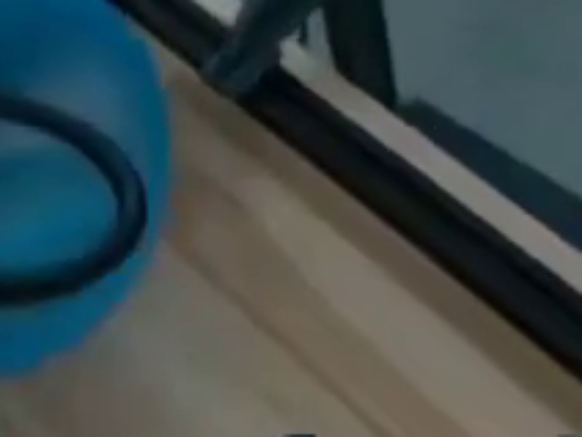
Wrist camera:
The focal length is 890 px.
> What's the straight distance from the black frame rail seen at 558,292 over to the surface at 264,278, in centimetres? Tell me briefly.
About 11.8 cm apart.
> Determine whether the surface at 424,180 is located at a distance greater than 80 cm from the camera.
no
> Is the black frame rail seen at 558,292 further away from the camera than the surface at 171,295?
no
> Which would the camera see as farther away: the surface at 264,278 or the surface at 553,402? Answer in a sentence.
It would be the surface at 264,278.
